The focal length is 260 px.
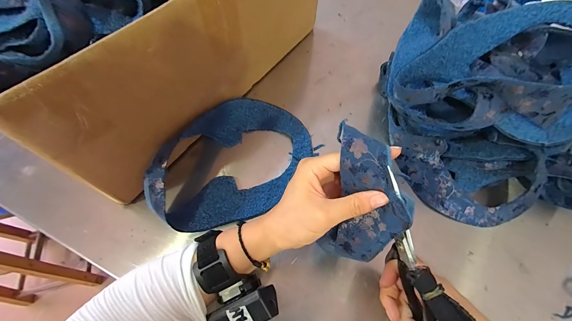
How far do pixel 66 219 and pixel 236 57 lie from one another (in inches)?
12.75

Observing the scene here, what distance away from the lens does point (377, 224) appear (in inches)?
9.03

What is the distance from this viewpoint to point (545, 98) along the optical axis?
10.65 inches

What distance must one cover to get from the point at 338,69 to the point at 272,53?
132mm

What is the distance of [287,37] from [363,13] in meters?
0.24

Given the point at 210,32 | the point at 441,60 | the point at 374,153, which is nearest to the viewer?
the point at 374,153

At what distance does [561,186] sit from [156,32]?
0.56m

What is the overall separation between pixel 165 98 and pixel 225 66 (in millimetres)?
100

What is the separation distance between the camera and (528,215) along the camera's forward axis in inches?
14.61

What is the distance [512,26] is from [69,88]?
513 millimetres

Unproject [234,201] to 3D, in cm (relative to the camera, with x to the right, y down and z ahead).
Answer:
(-7.1, 5.7, 36.0)

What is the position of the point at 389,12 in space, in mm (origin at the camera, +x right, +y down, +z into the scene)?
(241, -345, 603)

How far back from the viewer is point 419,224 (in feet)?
1.17

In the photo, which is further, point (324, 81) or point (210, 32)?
point (324, 81)

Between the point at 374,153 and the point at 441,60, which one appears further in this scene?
the point at 441,60

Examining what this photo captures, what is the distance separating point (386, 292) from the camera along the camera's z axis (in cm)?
26.7

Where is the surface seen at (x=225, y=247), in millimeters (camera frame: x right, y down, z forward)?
(-58, 84, 251)

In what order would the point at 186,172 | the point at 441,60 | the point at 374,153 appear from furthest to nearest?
the point at 186,172
the point at 441,60
the point at 374,153

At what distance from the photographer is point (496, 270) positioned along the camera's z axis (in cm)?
32.9

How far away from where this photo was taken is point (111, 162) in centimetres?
30.1

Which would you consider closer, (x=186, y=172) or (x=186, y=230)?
(x=186, y=230)

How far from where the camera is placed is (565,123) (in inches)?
12.26

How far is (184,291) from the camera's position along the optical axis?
249mm
